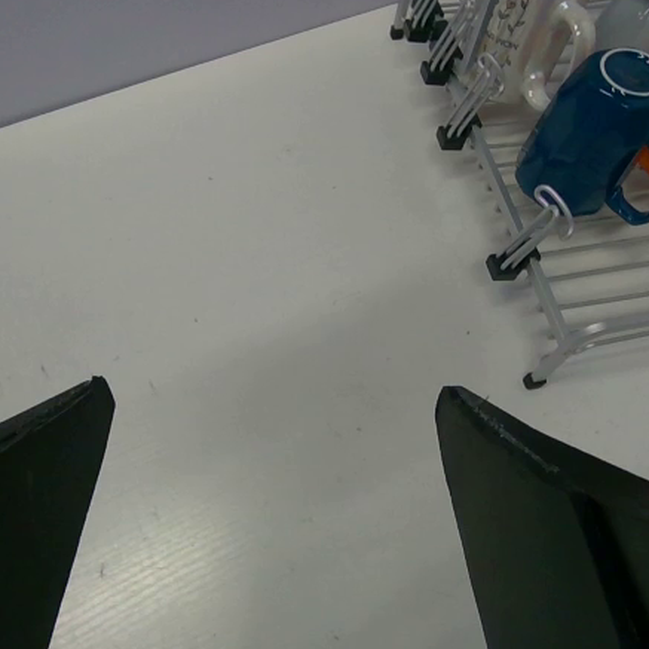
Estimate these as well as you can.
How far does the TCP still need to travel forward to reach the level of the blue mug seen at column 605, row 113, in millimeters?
About 291 millimeters
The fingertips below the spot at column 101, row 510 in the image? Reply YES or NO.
NO
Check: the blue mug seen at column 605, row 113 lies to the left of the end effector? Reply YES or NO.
NO
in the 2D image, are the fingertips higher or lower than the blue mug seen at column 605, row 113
Lower
